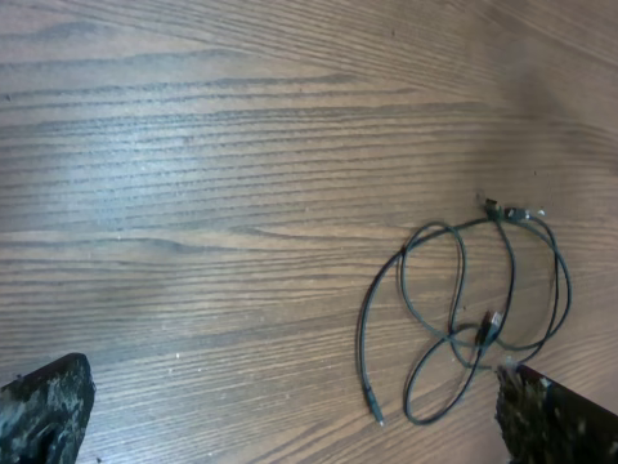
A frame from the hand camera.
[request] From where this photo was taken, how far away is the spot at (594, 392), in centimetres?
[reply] Approximately 60.9 centimetres.
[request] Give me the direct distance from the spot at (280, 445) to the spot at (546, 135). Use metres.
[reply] I get 0.438 metres.
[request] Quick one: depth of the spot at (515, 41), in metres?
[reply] The depth is 0.441 metres.
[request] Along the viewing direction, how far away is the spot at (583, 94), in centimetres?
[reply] 52.1 centimetres or so.
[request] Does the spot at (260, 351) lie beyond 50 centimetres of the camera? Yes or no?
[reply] No.
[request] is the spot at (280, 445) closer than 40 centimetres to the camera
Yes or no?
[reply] Yes.
